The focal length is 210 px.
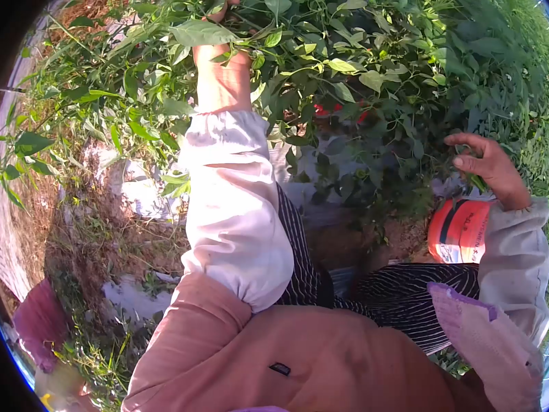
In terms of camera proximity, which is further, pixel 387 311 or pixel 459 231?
pixel 459 231

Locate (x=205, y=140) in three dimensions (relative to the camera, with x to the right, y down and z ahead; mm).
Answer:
(-75, -70, 210)

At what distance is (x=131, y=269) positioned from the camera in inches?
26.37

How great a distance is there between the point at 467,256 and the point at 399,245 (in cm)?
26.0

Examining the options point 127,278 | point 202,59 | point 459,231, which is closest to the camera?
point 202,59

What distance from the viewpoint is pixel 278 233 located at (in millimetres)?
243

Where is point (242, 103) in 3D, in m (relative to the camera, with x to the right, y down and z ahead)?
(-0.039, -0.115, 0.217)

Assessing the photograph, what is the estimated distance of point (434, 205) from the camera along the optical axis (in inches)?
24.11

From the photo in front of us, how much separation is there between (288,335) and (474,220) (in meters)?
0.629

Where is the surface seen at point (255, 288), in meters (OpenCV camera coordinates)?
(-0.022, 0.086, 0.209)

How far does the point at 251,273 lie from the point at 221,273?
0.032 metres

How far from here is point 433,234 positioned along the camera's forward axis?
601mm

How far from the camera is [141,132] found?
302 millimetres

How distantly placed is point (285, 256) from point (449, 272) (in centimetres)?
33.8

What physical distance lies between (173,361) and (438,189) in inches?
32.58

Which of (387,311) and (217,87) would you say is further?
(387,311)

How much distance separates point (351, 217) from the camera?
0.618 metres

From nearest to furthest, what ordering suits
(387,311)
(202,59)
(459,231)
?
(202,59), (387,311), (459,231)

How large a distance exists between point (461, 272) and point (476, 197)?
563 mm

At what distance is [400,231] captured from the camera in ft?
2.112

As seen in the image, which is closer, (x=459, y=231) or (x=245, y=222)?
(x=245, y=222)

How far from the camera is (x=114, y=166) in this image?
0.565 m

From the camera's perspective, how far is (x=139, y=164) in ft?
1.826
